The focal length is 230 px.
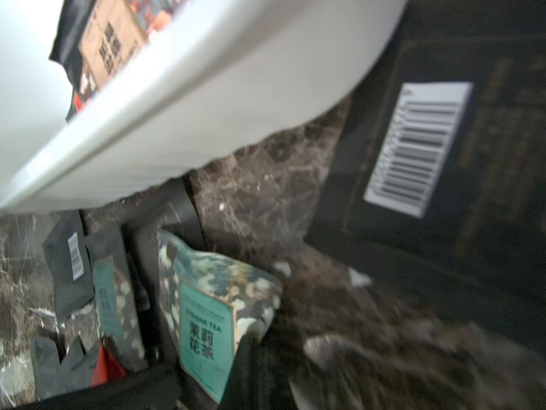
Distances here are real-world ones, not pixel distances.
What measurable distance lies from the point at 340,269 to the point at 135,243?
120 mm

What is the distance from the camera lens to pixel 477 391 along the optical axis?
67mm

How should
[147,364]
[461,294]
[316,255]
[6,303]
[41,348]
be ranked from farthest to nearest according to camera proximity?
[6,303] → [41,348] → [147,364] → [316,255] → [461,294]

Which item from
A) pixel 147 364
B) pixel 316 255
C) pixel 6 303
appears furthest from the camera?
pixel 6 303

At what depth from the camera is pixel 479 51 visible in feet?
0.219

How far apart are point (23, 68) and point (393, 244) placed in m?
0.245

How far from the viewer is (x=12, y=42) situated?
142mm

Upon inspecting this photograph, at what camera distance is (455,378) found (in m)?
0.069

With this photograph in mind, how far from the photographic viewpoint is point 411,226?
0.073m

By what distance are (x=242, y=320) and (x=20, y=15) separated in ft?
0.765

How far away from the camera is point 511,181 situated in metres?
0.063

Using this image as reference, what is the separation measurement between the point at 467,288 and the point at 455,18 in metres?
0.070

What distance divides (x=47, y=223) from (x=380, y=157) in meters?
0.309

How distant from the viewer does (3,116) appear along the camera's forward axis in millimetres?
136

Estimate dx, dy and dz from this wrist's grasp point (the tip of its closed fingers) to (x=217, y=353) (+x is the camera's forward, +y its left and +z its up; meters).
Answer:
(0.001, 0.016, -0.006)

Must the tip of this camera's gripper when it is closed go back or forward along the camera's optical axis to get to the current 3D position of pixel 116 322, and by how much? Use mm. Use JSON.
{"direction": "forward", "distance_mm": 44}

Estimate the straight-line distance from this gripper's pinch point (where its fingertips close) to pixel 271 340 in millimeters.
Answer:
7

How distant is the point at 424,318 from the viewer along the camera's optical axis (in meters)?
0.073

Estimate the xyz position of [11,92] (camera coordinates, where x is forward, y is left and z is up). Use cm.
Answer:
(14.1, 17.7, 7.1)

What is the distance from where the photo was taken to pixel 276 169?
0.316 ft

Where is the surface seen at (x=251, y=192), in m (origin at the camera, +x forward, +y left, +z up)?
(0.102, 0.010, 0.005)

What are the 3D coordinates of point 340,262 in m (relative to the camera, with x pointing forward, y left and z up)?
(0.084, -0.024, -0.019)

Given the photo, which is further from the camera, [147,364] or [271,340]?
[147,364]

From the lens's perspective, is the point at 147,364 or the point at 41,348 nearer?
the point at 147,364

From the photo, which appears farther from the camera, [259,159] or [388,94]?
[259,159]

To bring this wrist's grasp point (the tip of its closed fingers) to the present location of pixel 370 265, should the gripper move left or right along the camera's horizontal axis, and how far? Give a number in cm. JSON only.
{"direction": "right", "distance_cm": 3.9}

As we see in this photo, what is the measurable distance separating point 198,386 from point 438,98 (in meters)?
0.148
